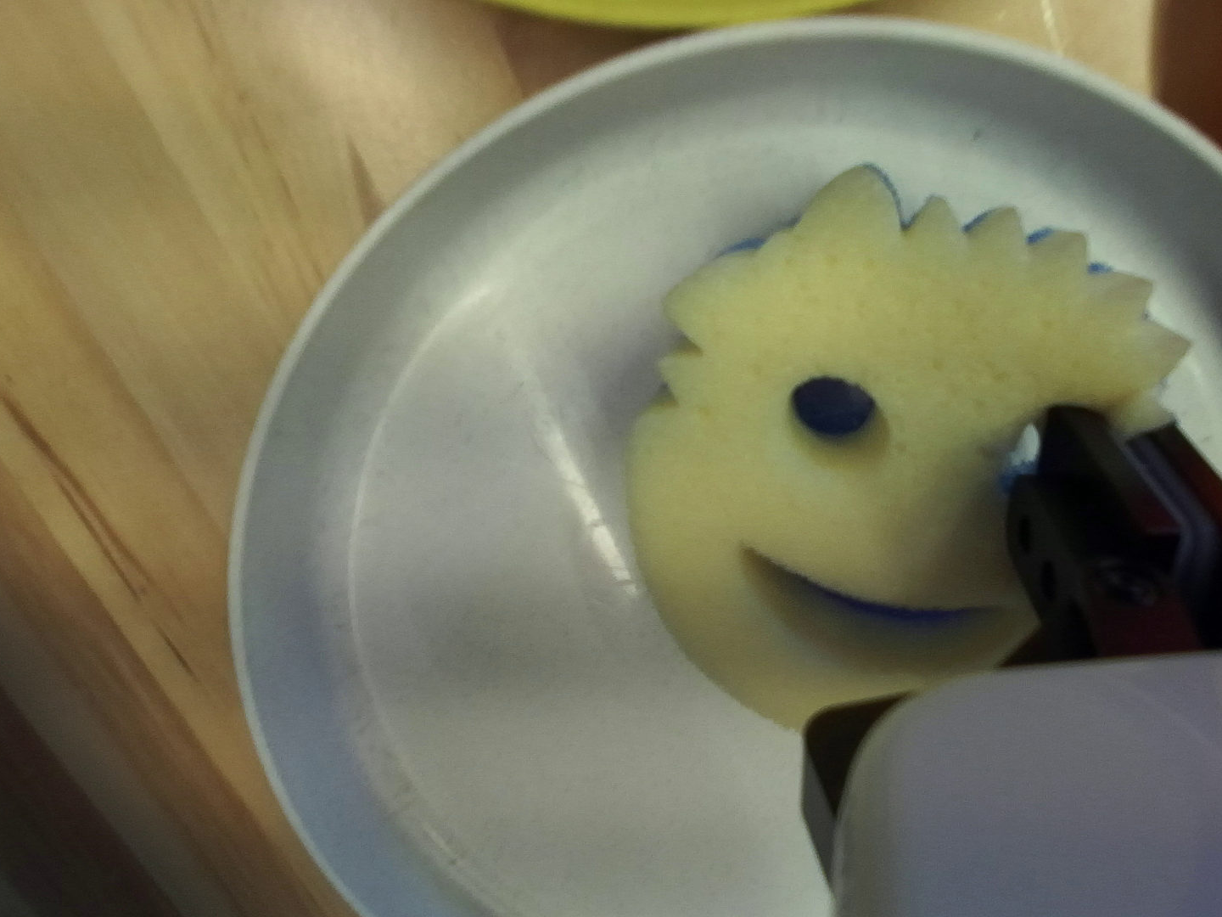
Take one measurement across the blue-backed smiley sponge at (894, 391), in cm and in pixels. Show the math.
True size ≈ 9.9 cm
Opposite edges: (711, 677), (1012, 210)
Apparent size = √((1012 − 711)² + (677 − 210)²) = 556 px
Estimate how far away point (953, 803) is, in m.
0.068
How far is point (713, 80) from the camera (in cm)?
16.7
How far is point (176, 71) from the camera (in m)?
0.178
